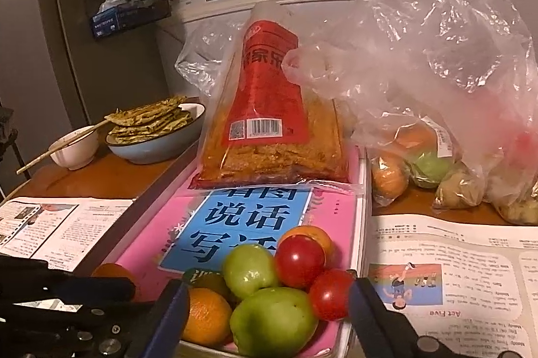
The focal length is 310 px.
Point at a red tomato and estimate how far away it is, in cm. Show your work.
Pixel: (298, 257)
Opposite edges: (294, 287), (304, 235)
Size in pixels = √((304 - 294)² + (287 - 235)²) = 53 px
True size ≈ 3.3 cm
Depth = focal length × true size / size in pixels = 310 × 3.3 / 53 = 19.3 cm
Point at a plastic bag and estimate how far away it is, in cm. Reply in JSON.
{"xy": [270, 131], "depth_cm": 31.6}
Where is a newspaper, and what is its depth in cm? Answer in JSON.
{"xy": [55, 230], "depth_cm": 34.9}
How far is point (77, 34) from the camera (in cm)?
77.6
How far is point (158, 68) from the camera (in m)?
1.280
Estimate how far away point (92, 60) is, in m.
0.876
